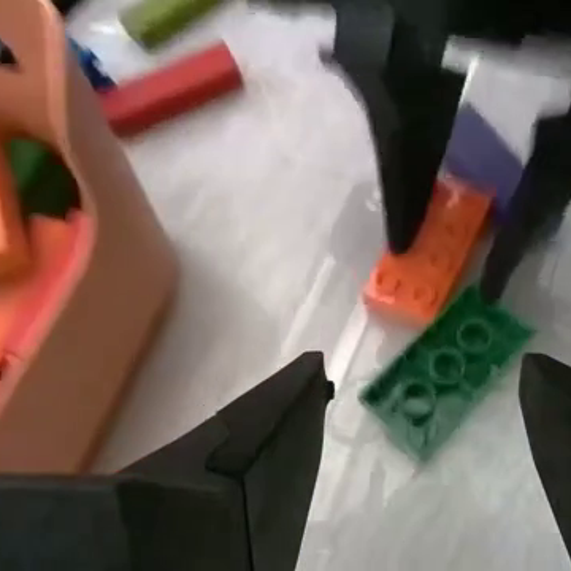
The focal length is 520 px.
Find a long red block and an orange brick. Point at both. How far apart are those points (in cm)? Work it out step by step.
Long red block: pixel (175, 88), depth ≈ 27.2 cm
Orange brick: pixel (429, 259), depth ≈ 21.3 cm
Difference across the image ≈ 15.9 cm
Depth difference = 27.2 - 21.3 = 5.9 cm
Distance = √(difference across the image² + depth difference²) = √(15.9² + 5.9²) = 17.0 cm
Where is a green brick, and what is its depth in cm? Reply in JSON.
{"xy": [449, 368], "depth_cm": 19.7}
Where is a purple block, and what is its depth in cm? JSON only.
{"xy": [487, 151], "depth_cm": 23.7}
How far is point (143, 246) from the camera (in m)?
0.194
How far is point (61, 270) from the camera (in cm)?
20.0
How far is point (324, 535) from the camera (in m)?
0.194
